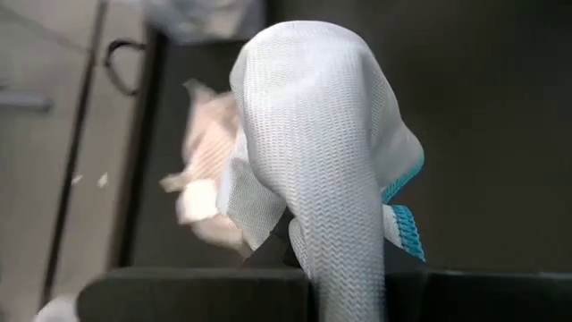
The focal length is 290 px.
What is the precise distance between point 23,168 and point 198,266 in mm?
1845

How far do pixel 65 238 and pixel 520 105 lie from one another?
6.281 ft

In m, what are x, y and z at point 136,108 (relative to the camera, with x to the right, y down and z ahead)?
(-0.253, -0.092, 0.479)

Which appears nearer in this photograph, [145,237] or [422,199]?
[422,199]

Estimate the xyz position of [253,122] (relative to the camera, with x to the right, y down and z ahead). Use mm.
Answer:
(-9, -10, 72)

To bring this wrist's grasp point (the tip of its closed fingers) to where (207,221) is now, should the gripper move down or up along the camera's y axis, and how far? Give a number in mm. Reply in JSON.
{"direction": "down", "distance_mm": 60}

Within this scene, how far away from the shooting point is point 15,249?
157.2 cm

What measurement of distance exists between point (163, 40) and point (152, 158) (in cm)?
21.0

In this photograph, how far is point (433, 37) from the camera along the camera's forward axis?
15.64 inches

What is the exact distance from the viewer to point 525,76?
1.194 feet

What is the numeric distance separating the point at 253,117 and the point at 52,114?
6.860 ft

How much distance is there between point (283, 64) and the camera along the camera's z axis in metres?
0.076

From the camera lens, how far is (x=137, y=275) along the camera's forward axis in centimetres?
3.5

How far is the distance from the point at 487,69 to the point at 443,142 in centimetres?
11.3

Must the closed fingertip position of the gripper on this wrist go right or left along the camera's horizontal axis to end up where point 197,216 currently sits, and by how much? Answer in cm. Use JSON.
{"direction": "left", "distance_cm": 13.0}

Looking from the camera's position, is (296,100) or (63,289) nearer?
(296,100)

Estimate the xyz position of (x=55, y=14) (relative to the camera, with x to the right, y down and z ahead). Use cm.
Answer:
(-143.3, -91.8, 176.6)

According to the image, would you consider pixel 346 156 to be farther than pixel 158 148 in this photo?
No

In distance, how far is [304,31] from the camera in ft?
0.269

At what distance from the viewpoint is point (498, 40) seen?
0.377m

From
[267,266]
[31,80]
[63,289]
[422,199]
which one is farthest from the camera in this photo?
[31,80]

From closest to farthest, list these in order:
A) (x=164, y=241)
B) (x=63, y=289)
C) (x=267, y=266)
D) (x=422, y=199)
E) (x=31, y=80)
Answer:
(x=267, y=266) < (x=422, y=199) < (x=164, y=241) < (x=63, y=289) < (x=31, y=80)

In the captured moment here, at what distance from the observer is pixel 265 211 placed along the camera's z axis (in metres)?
0.106

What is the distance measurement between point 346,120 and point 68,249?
1.893m

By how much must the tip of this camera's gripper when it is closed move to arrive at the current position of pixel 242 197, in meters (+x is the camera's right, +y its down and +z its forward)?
(-0.028, -0.006, 0.001)

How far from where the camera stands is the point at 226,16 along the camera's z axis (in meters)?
0.405

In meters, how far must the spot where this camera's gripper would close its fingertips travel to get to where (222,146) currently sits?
0.298
